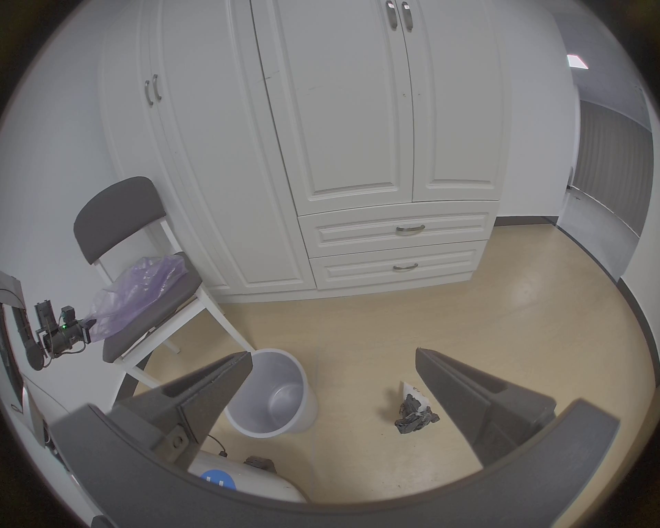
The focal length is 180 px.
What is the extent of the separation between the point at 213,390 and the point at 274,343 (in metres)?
0.744

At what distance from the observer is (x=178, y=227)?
24.19 inches

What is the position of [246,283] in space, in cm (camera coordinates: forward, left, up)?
(81.6, 39.9, -9.2)

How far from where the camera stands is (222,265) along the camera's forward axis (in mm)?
747

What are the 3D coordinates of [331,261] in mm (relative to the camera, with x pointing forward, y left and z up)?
(719, -11, 12)

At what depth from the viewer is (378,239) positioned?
0.646 m

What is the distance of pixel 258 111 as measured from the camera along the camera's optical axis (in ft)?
1.265

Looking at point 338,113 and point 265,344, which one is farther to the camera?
point 265,344

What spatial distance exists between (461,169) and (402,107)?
11.10 inches

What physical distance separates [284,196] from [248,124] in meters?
0.252

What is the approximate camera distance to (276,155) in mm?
471

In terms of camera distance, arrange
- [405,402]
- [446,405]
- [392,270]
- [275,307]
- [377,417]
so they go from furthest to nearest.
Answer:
[275,307]
[392,270]
[377,417]
[405,402]
[446,405]

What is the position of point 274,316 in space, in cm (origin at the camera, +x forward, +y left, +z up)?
(83.4, 26.8, -25.1)

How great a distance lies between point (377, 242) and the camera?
2.145 ft

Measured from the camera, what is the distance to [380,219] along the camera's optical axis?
596 millimetres

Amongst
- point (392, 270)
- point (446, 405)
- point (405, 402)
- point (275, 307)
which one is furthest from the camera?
point (275, 307)

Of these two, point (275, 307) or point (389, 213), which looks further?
point (275, 307)

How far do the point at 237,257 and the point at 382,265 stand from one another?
615mm

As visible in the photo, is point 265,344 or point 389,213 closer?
point 389,213

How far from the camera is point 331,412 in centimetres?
47.5

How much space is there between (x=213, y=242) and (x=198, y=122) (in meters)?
0.459

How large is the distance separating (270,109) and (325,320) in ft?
2.614

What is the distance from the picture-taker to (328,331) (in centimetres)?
72.8
